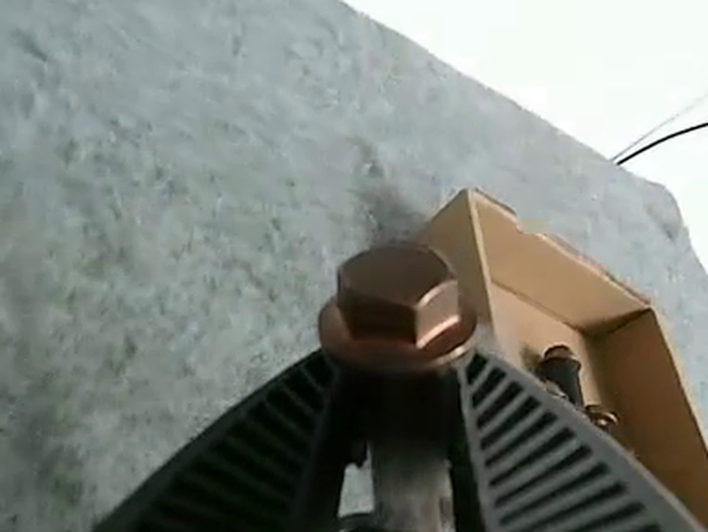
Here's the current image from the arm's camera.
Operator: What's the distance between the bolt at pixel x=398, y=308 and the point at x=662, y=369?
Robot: 35.6 cm
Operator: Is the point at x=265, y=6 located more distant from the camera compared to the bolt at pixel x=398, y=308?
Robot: yes
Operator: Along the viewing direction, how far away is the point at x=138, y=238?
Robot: 27.9 cm
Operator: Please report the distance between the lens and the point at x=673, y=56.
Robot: 63.0 cm
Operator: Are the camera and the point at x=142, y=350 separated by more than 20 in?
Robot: no
